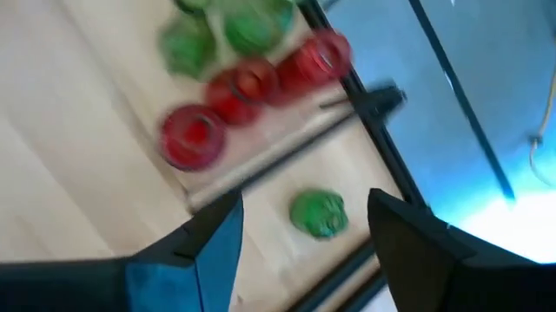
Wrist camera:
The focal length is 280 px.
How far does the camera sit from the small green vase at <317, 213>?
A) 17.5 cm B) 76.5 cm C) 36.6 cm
C)
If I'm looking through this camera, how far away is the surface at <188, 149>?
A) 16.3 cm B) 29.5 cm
B)
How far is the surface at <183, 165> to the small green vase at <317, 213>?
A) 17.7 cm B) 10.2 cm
A)
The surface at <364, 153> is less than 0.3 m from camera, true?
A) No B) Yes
A)
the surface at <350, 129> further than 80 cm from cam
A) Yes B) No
B)
